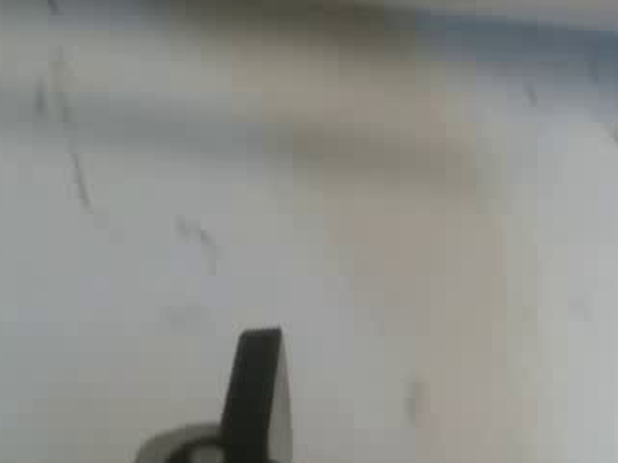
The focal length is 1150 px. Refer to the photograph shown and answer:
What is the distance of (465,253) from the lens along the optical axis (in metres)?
0.55

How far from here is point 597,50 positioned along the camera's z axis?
583mm

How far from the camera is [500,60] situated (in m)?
0.58

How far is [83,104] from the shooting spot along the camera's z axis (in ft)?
1.86

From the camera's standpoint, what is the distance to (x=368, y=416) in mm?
522

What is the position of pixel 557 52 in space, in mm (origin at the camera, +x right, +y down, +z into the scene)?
(126, -91, 581)

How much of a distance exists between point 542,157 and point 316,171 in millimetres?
111

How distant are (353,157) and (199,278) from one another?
94 mm

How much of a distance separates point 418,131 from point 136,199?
0.14 meters

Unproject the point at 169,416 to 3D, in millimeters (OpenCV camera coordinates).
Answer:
(-61, 81, 519)

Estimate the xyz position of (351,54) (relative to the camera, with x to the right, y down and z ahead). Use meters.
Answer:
(0.021, -0.089, 0.578)

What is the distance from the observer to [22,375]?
524 mm

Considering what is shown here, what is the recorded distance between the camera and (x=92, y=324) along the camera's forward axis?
0.53 m

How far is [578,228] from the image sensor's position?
0.55 meters

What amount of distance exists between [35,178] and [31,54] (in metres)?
0.07

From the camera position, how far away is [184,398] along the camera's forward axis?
522 mm

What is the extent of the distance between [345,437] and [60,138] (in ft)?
0.65

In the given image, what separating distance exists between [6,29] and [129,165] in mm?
98
